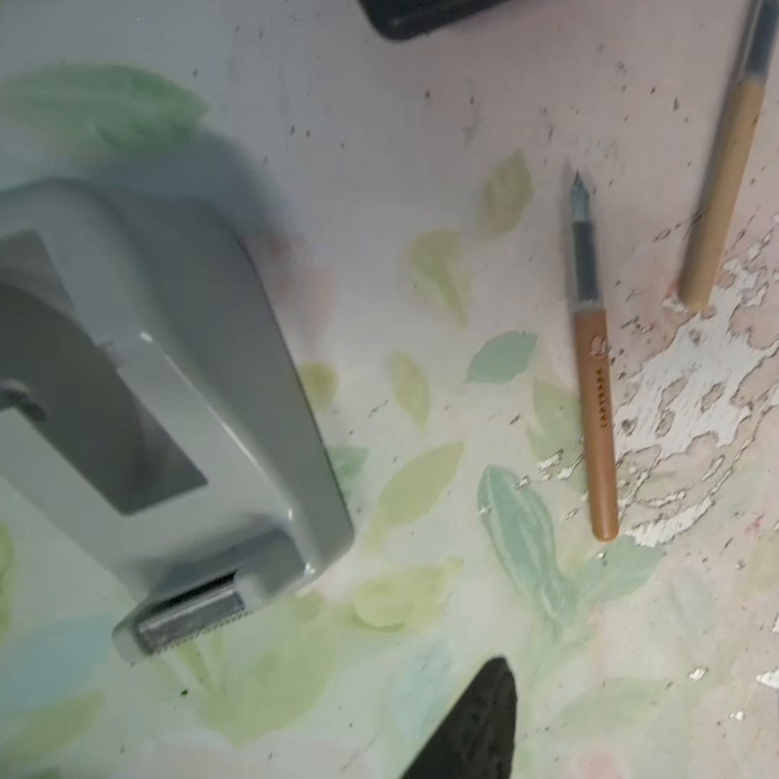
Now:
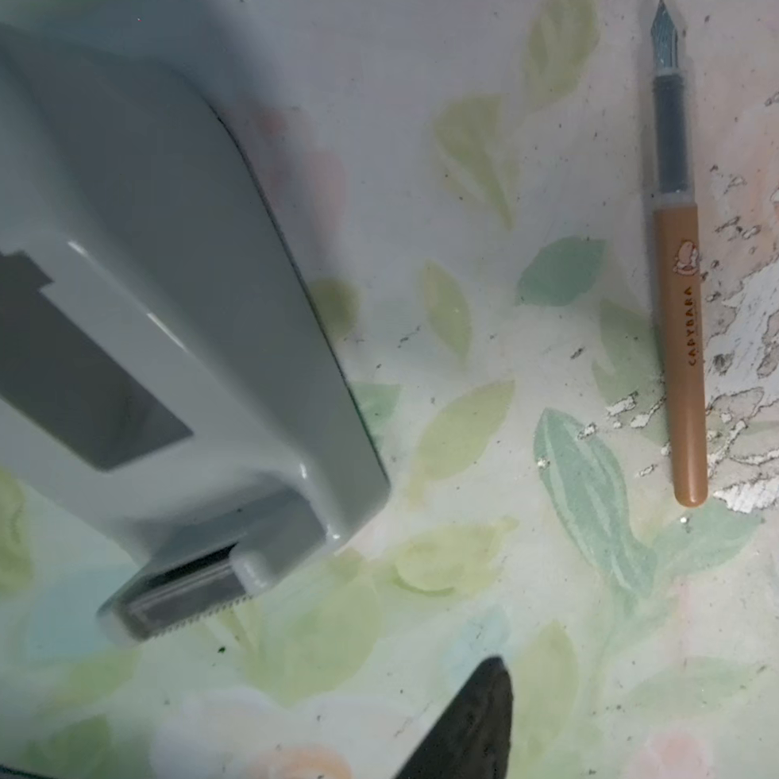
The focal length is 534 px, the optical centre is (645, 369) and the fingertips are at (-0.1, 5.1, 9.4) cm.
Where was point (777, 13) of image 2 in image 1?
[659, 181]
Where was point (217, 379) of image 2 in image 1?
[233, 439]
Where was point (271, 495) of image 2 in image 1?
[260, 536]
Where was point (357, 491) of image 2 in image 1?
[330, 534]
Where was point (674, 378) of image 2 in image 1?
[591, 437]
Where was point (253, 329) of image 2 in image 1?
[259, 401]
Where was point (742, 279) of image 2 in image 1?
[642, 363]
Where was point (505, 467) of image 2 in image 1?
[453, 514]
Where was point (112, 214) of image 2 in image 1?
[174, 314]
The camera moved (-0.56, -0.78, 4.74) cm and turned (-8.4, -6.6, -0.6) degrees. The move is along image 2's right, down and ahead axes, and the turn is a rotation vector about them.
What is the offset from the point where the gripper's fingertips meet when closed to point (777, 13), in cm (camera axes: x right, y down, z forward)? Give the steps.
Same point in image 1: (659, 181)
Lens distortion: small
Corrected for the turn = (659, 181) rotated by (8.4, 6.6, 0.6) degrees = (727, 85)
Disparity in y = 85 - 13 = 72 px
Pixels from centre = 85 - 369 = -284 px
Depth = (focal length × move down - pixels from centre × move ahead) / disparity = (534 × (-0.78) - (-284) × 4.74) / 72 = (-416.52 - (-1346.16)) / 72 = 929.64 / 72 = 12.9 cm
Right of the camera ≈ 3.2 cm
Down from the camera ≈ -8.0 cm
Offset = (right, down, depth) - fingertips = (3.2, -8.0, 12.9) - (-0.1, 5.1, 9.4) = (3.3, -13.1, 3.5) cm
If I closed now, would that point be between the fingertips? no
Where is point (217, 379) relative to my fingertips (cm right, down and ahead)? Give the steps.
Same point in image 1: (233, 439)
Lens distortion: small
Corrected for the turn = (233, 439) rotated by (8.4, 6.6, 0.6) degrees = (326, 354)
Disparity in x = 326 - 217 = 109 px
Pixels from centre = 326 - 645 = -319 px
Depth = (focal length × move right - pixels from centre × move ahead) / disparity = (534 × (-0.56) - (-319) × 4.74) / 109 = (-299.04 - (-1512.06)) / 109 = 1213.02 / 109 = 11.1 cm
Right of the camera = (x - centre x) × depth / focal length = (217 - 645) × 11.1 / 534 = -8.9 cm
Down from the camera = (y - centre y) × depth / focal length = (379 - 369) × 11.1 / 534 = 0.2 cm
Offset = (right, down, depth) - fingertips = (-8.9, 0.2, 11.1) - (-0.1, 5.1, 9.4) = (-8.8, -4.9, 1.7) cm
If I closed now, would that point be between the fingertips? no
